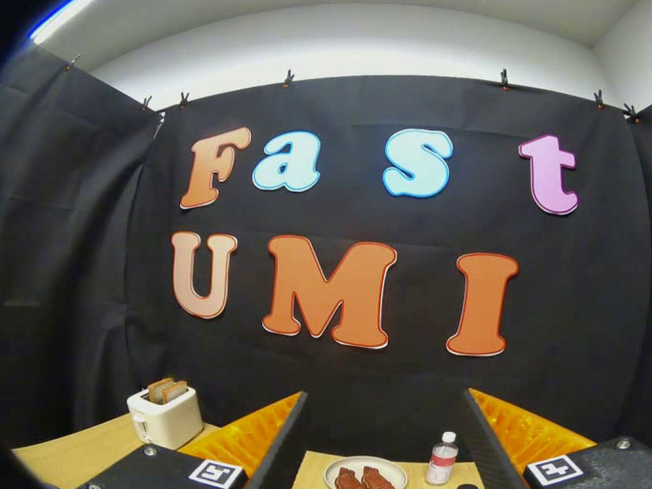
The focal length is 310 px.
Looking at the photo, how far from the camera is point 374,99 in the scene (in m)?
0.858

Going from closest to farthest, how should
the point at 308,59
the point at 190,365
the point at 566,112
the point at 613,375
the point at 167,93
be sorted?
1. the point at 613,375
2. the point at 566,112
3. the point at 190,365
4. the point at 308,59
5. the point at 167,93

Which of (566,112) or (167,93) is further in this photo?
(167,93)

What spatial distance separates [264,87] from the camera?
3.314 feet

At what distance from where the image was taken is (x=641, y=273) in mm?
520

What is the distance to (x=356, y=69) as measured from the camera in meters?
1.005

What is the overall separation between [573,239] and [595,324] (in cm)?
26.8

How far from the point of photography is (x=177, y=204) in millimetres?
1014

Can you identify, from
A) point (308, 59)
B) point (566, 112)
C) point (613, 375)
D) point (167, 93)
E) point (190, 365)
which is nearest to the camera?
point (613, 375)

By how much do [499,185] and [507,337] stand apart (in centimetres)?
44.6

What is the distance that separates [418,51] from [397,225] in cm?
85.4

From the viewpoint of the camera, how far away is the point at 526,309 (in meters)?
0.623

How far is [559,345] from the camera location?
0.575 metres

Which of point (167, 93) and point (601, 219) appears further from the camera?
point (167, 93)

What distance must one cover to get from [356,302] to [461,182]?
1.448 feet

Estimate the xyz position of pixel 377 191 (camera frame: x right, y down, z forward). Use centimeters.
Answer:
(13.1, -16.0, 79.4)

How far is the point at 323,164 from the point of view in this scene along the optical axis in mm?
858

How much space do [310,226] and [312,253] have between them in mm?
83

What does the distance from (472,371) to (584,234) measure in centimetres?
50.7

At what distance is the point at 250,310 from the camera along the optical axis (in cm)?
85.1

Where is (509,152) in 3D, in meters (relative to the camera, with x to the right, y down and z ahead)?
(0.478, -0.301, 0.705)

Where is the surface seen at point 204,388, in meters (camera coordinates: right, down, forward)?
(-0.426, 0.521, 0.873)
